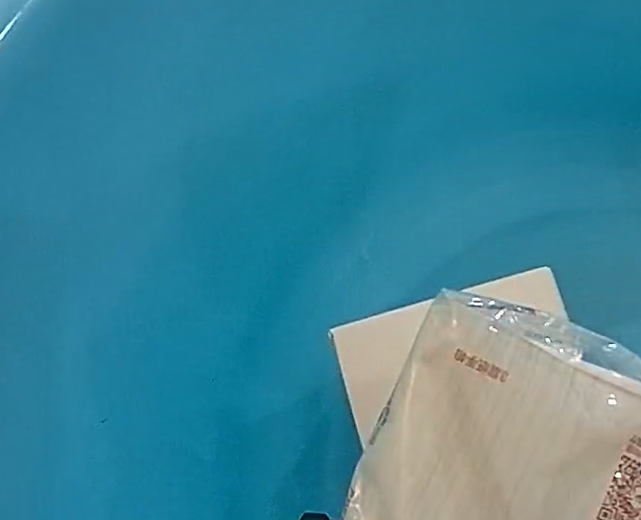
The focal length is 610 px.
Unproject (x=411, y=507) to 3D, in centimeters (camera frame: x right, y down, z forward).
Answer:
(1.4, 4.2, 9.6)

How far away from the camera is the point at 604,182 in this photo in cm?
16.1

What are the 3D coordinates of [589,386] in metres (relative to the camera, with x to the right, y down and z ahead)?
(0.043, 0.020, 0.090)

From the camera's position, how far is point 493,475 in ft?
0.30

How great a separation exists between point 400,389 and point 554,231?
0.09 m

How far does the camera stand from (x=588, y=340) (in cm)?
9.4

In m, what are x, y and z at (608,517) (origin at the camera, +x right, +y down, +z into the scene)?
(0.046, 0.041, 0.083)

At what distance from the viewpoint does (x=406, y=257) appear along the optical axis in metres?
0.16

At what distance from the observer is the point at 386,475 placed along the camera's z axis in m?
0.10

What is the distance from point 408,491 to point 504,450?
1.8 centimetres

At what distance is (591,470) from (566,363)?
0.72 inches

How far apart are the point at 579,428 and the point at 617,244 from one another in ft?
0.32

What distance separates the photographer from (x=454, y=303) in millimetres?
101

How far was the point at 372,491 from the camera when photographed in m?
0.10

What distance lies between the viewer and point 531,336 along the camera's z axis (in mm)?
95

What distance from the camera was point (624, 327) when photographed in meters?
0.17

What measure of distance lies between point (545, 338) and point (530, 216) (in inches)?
3.00
